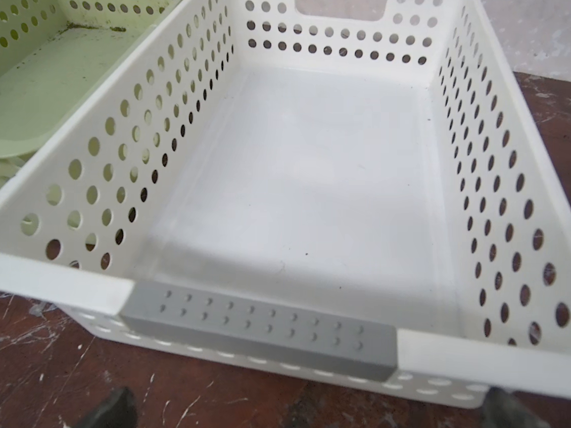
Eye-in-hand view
> how far left-right is the white basket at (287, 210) relative to the hand
left: 1.4 cm
> How far away does the white basket sit from the point where this was shot?
A: 22.9 cm
B: 34.1 cm
A
